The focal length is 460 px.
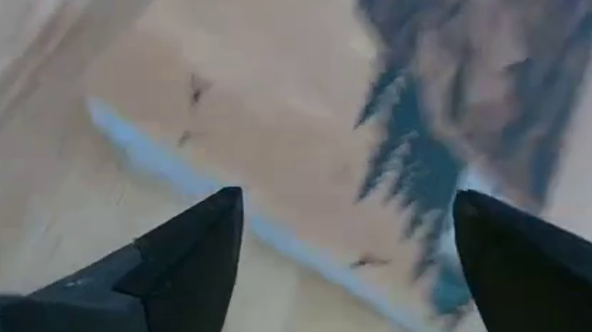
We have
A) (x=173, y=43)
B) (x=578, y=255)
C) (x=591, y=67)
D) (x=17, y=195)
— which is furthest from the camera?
(x=591, y=67)

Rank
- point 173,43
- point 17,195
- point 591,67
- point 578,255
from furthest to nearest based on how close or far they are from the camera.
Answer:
point 591,67 → point 173,43 → point 17,195 → point 578,255

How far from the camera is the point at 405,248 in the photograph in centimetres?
18.4

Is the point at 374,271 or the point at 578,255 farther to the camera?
the point at 374,271

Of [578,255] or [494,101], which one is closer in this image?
[578,255]

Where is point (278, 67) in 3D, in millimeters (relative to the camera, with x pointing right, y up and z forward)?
(-7, 42, 197)

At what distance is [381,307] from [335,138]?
0.222 feet

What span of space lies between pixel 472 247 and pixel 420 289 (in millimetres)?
81

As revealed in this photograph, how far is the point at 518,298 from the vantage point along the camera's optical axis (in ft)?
0.27

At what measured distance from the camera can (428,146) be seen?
20.0cm

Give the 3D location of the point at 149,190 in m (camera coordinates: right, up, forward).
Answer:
(-0.053, -0.009, 0.169)

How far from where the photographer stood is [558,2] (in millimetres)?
245

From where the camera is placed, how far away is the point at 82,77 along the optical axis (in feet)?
0.58

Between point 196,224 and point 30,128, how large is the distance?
0.366 feet

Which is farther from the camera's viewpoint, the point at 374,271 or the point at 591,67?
the point at 591,67

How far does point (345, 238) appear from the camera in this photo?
0.18 m

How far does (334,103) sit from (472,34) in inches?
3.40

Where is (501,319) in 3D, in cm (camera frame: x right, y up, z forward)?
(4.0, -3.0, 9.1)

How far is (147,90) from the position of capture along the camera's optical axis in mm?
181

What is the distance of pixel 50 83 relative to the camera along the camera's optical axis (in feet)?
0.57

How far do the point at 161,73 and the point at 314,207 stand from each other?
0.266ft

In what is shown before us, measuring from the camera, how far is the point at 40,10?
0.596ft

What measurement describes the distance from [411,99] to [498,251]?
0.13m
